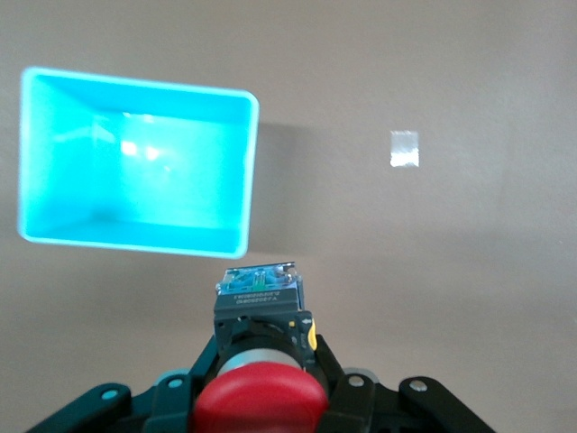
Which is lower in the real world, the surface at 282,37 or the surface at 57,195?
The surface at 282,37
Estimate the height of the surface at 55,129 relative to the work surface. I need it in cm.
4.4cm
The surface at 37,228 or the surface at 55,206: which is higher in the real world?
The surface at 37,228
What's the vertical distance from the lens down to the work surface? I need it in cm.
30.1cm
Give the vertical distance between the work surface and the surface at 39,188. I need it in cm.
5.6cm
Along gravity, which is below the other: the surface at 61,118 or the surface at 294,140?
The surface at 294,140
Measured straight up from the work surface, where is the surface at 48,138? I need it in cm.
4.9cm
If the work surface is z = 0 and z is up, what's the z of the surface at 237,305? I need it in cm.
16.7cm
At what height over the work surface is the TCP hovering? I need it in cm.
14.3cm
